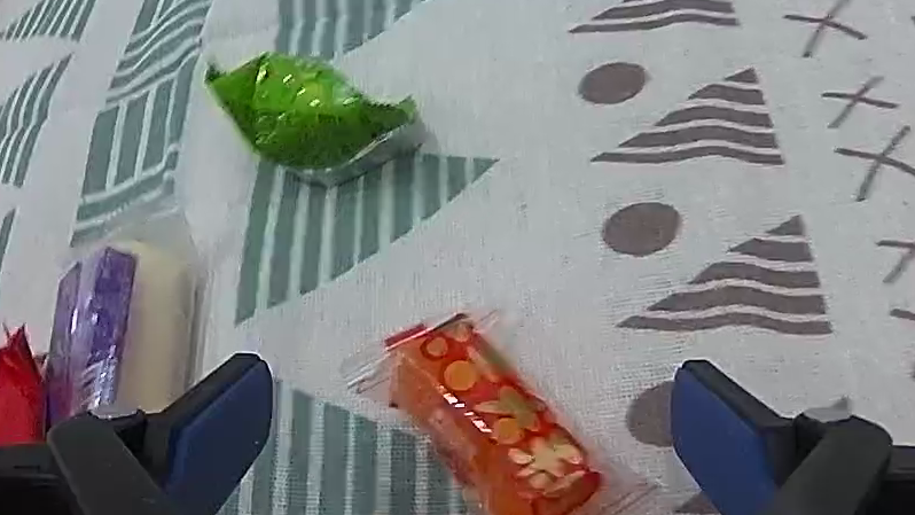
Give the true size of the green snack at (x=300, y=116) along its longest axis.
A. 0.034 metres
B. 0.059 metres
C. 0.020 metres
B

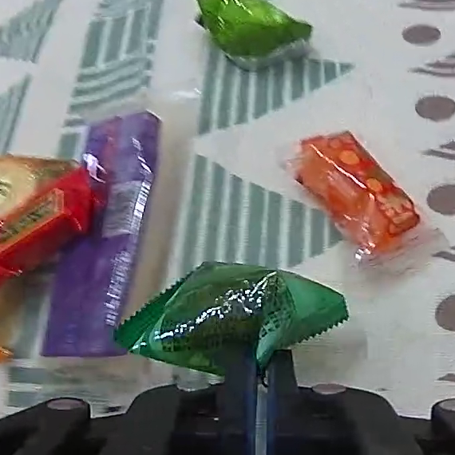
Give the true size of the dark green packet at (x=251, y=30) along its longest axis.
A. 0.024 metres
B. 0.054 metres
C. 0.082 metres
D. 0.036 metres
B

